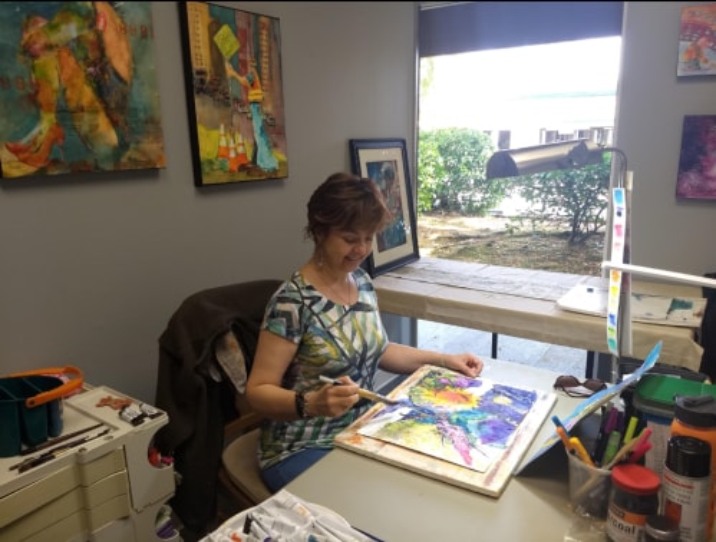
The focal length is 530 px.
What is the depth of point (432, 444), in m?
0.93
